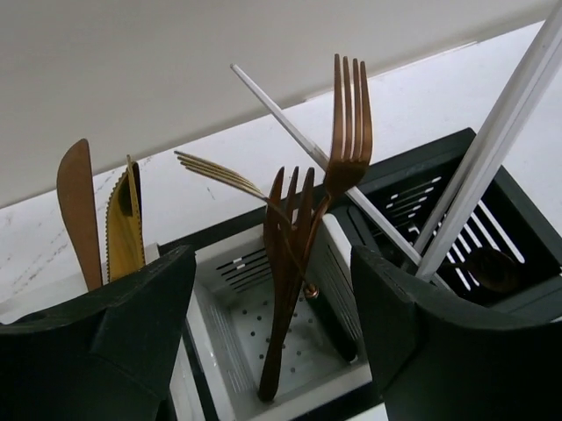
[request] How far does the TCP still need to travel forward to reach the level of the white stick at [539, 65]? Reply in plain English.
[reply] The along-axis distance from the fingertips to the white stick at [539, 65] works out to 0.067 metres.
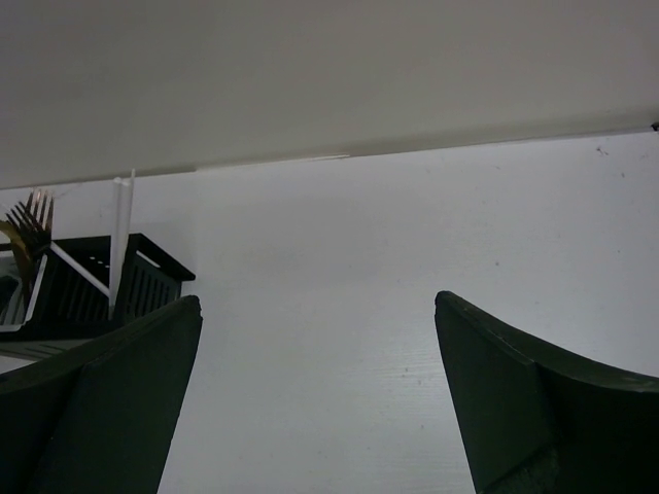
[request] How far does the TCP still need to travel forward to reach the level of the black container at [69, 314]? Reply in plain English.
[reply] The along-axis distance from the fingertips to the black container at [69, 314] works out to 0.135 metres.
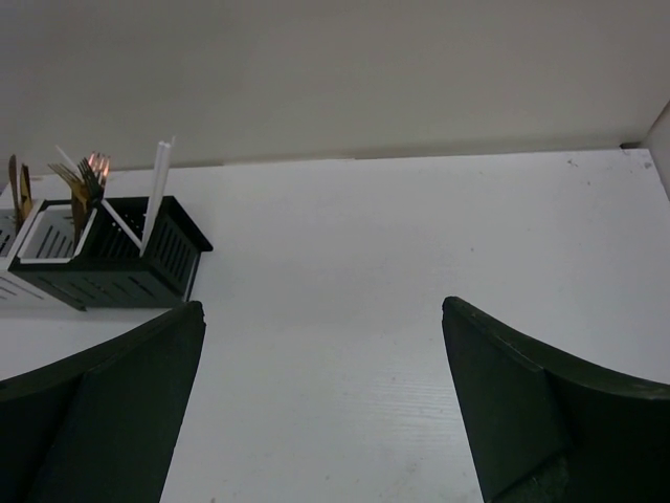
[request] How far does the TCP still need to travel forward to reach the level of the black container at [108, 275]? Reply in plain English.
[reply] The along-axis distance from the fingertips to the black container at [108, 275] works out to 0.210 metres.
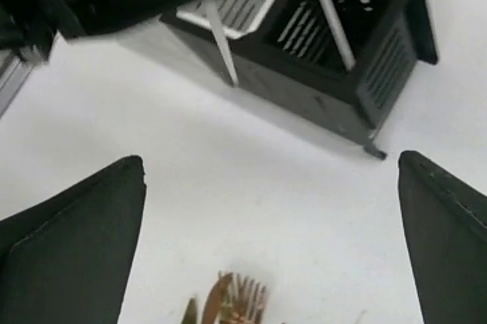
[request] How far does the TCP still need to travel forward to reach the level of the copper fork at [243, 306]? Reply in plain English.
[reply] The along-axis distance from the fingertips to the copper fork at [243, 306] works out to 0.071 metres.
